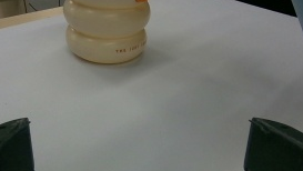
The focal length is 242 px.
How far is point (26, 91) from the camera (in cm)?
24.9
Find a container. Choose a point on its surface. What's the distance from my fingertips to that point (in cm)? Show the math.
Where the fingertips would meet: at (140, 127), depth ≈ 11.4 cm
Container: at (107, 35), depth ≈ 26.5 cm
Forward = object depth - fingertip depth = 26.5 - 11.4 = 15.1 cm
Right of the fingertips ≈ -2.3 cm
Down from the fingertips ≈ -9.1 cm
Distance = √(forward² + right² + down²) = √(15.1² + (-2.3)² + (-9.1)²) = 17.8 cm
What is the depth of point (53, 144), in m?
0.198
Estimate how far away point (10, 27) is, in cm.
36.9
